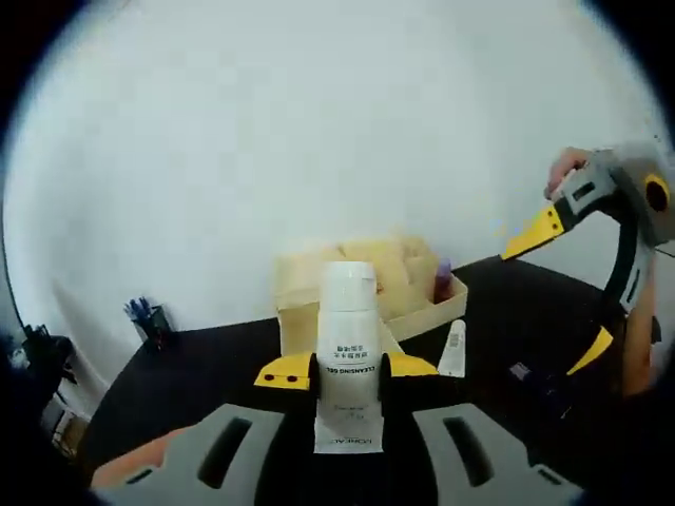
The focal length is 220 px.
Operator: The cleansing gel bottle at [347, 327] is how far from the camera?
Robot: 3.8 inches
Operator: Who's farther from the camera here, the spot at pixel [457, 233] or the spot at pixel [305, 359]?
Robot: the spot at pixel [457, 233]
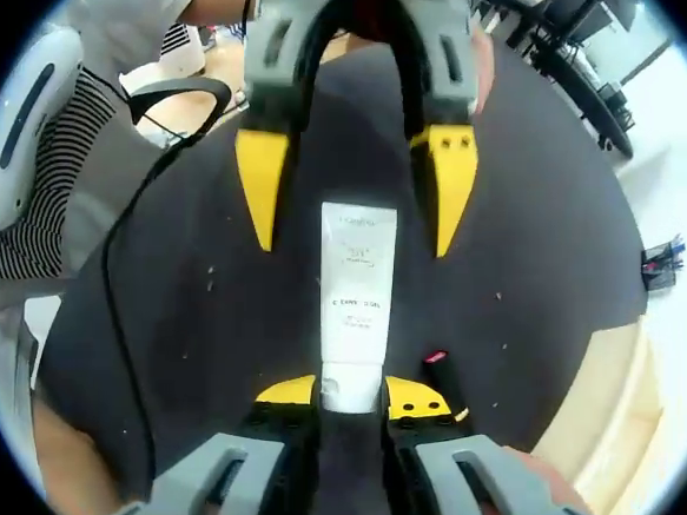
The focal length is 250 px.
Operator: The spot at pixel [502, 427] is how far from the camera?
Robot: 5.2 inches
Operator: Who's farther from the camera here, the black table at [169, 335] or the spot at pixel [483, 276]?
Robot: the spot at pixel [483, 276]
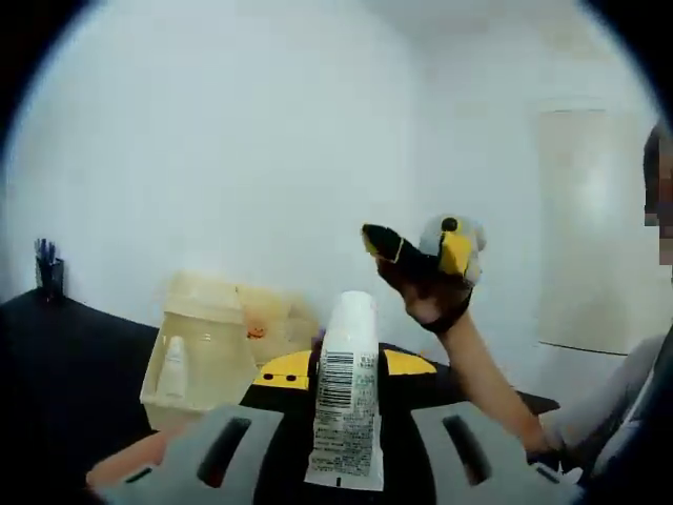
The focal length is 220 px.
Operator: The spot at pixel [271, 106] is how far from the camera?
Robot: 19.2 inches
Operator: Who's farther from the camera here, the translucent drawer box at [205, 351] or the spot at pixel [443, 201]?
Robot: the spot at pixel [443, 201]
